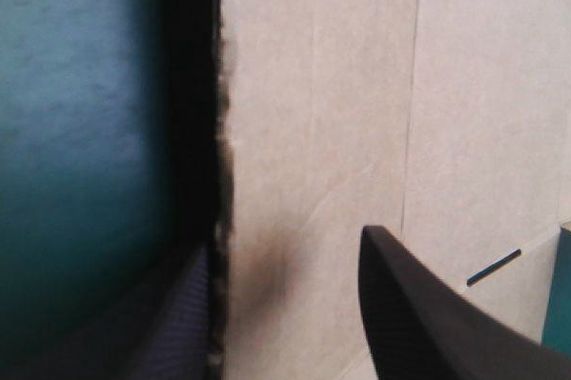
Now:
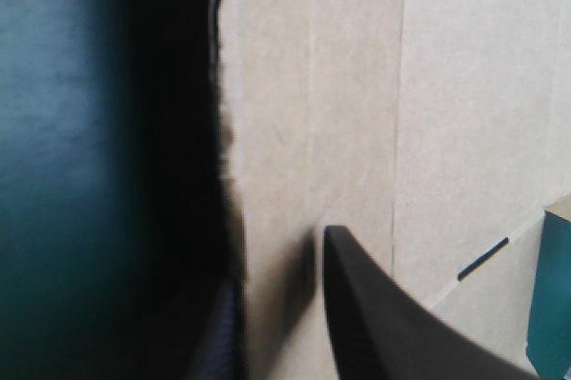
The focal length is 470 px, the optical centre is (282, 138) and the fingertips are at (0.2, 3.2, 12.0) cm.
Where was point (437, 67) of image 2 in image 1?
[450, 72]
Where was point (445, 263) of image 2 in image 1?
[455, 266]
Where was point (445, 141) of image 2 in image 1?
[458, 145]
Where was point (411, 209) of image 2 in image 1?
[422, 207]
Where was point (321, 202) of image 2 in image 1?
[323, 182]
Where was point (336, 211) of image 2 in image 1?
[340, 195]
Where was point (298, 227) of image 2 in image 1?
[298, 200]
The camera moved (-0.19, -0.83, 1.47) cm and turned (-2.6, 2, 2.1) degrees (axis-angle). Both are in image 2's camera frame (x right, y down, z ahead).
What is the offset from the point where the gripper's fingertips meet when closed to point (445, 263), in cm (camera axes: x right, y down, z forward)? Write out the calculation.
In image 1: (455, 266)
Lens distortion: small
Corrected for the turn = (455, 266) rotated by (2.6, -2, -2.1) degrees = (439, 236)
Parallax in y = 236 - 263 = -27 px
Pixels from centre = 236 - 138 = 98 px
Depth = (focal length · move down - pixels from centre · move ahead) / parallax = (470 · (-0.83) - 98 · 1.47) / (-27) = (-390.1 - 144.06) / (-27) = -534.16 / (-27) = 19.8 cm
Right of the camera = (x - centre x) · depth / focal length = (445 - 282) · 19.8 / 470 = 6.9 cm
Down from the camera = (y - centre y) · depth / focal length = (263 - 138) · 19.8 / 470 = 5.3 cm
Offset = (right, down, depth) - fingertips = (6.9, 5.3, 19.8) - (0.2, 3.2, 12.0) = (6.7, 2.1, 7.8) cm
Would the fingertips close on that exact spot? no
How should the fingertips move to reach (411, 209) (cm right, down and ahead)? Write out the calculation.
In image 1: (422, 207)
Lens distortion: small
Corrected for the turn = (422, 207) rotated by (2.6, -2, -2.1) degrees = (406, 180)
Parallax in y = 180 - 209 = -29 px
Pixels from centre = 180 - 138 = 42 px
Depth = (focal length · move down - pixels from centre · move ahead) / parallax = (470 · (-0.83) - 42 · 1.47) / (-29) = (-390.1 - 61.74) / (-29) = -451.84 / (-29) = 15.6 cm
Right of the camera = (x - centre x) · depth / focal length = (411 - 282) · 15.6 / 470 = 4.3 cm
Down from the camera = (y - centre y) · depth / focal length = (209 - 138) · 15.6 / 470 = 2.4 cm
Offset = (right, down, depth) - fingertips = (4.3, 2.4, 15.6) - (0.2, 3.2, 12.0) = (4.1, -0.8, 3.6) cm
Would the fingertips close on that exact spot? no
